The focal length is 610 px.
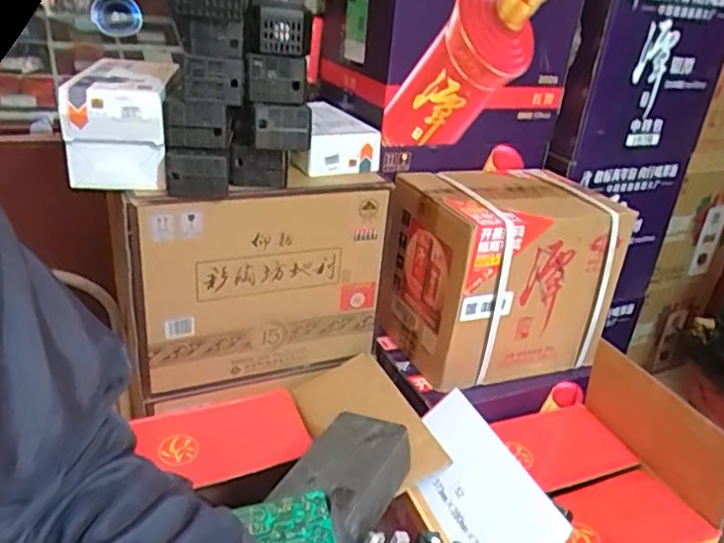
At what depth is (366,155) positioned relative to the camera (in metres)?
0.919

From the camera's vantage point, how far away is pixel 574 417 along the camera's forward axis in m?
1.007

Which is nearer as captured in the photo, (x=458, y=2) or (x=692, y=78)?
(x=458, y=2)

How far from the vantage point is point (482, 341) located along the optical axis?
0.935m

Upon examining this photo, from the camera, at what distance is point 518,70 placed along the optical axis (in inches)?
38.01

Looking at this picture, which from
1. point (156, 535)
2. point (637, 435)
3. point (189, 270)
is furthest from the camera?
point (637, 435)

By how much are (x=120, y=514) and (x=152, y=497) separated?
0.018 meters

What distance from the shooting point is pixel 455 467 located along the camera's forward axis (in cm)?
81.4

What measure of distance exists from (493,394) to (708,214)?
2.513 feet

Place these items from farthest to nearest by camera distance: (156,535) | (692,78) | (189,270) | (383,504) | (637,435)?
(692,78)
(637,435)
(189,270)
(383,504)
(156,535)

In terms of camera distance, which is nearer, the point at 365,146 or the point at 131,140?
the point at 131,140

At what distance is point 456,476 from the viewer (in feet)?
2.639

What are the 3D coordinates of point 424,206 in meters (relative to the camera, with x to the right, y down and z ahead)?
(0.092, -0.096, 0.904)

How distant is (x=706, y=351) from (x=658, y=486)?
624mm

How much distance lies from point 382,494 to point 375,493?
16 mm

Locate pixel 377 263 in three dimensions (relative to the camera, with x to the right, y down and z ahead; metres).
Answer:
(0.025, -0.013, 0.956)

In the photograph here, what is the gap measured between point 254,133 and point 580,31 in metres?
0.565

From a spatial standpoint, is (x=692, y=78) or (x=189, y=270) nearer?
(x=189, y=270)

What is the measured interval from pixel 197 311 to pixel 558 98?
2.187 ft

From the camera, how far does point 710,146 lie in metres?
1.236

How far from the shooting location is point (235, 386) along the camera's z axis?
3.142 ft

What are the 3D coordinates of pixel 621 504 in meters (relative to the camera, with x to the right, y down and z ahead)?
(0.374, 0.335, 0.877)

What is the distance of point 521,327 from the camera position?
0.954 m
